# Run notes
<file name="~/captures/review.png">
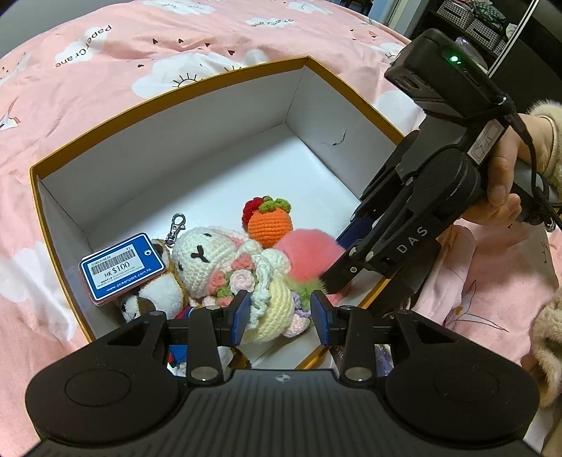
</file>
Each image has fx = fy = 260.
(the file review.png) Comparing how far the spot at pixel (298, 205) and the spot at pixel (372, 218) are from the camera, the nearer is the spot at pixel (372, 218).
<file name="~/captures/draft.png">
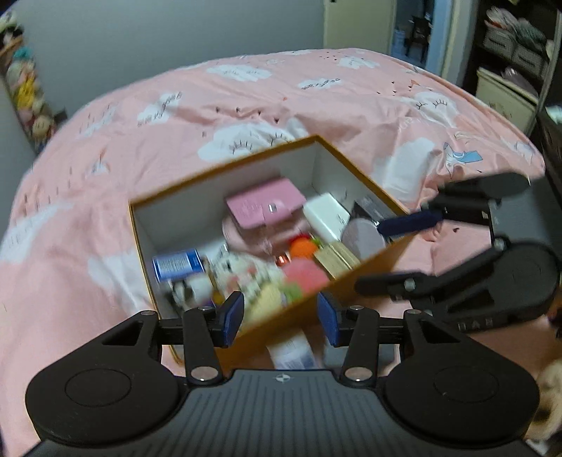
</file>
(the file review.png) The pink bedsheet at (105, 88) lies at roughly 11.0 inches from the camera.
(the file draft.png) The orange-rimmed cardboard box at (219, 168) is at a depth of 13.1 inches.
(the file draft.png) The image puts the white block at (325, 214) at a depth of 15.4 inches.
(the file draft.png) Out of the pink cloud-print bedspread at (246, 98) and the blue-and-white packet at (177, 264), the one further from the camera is the pink cloud-print bedspread.
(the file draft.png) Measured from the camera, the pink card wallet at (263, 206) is 14.1 inches away.
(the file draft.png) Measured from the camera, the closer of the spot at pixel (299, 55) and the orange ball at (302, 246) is the orange ball at (302, 246).
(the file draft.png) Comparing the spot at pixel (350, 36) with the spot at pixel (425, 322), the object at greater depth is the spot at pixel (350, 36).
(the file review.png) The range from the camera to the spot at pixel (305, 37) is 14.1 inches.
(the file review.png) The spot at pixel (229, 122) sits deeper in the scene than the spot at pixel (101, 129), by 4.4 inches.
